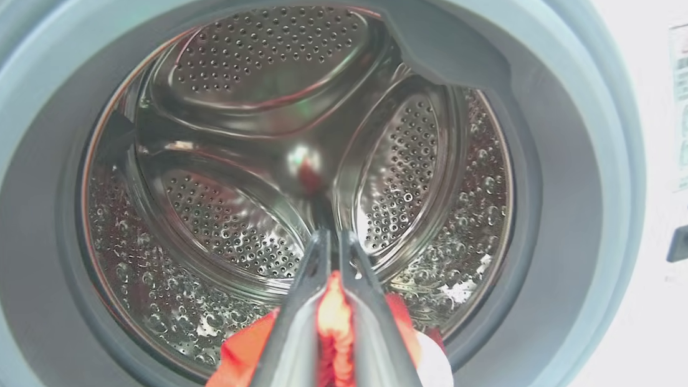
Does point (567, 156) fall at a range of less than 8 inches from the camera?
yes
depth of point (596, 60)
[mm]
102
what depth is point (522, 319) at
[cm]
16.8
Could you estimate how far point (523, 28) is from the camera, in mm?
100
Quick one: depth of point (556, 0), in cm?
9.6
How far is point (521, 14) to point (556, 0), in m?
0.011
